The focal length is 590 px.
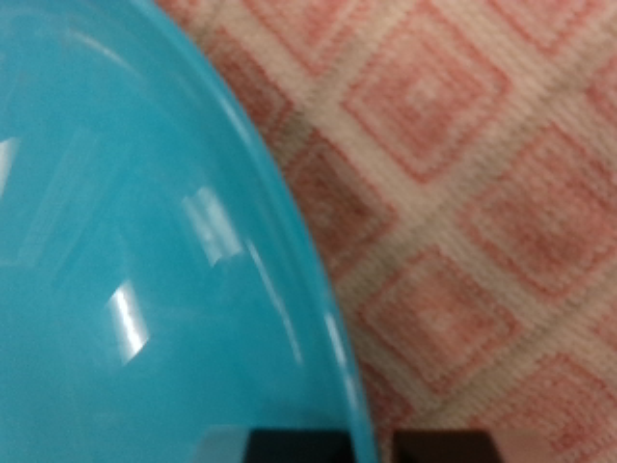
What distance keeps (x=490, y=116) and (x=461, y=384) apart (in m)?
0.039

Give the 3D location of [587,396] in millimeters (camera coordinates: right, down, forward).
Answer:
(37, 23, 83)

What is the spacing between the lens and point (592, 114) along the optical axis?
0.071m

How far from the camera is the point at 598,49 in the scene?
0.069 meters

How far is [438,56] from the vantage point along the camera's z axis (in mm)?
78

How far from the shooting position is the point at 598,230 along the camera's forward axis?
0.075 meters

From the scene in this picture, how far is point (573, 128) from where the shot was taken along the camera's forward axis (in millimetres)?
73

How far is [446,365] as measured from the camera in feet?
0.290

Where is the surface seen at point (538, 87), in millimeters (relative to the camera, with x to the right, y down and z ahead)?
(27, -18, 73)

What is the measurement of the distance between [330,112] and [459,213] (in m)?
0.024

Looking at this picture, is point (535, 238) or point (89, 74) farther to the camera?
point (89, 74)

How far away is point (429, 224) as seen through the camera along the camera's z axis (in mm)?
84

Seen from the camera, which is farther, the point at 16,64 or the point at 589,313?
the point at 16,64

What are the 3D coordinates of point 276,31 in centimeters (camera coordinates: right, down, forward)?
(-0.6, -2.9, 8.7)

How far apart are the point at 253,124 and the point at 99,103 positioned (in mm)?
28

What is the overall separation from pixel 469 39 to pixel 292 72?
0.085 feet

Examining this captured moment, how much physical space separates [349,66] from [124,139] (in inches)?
1.60

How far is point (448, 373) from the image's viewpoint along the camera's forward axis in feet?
0.290

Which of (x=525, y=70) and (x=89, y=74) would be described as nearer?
(x=525, y=70)

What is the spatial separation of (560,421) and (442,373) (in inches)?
0.68

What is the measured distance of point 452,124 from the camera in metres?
0.079
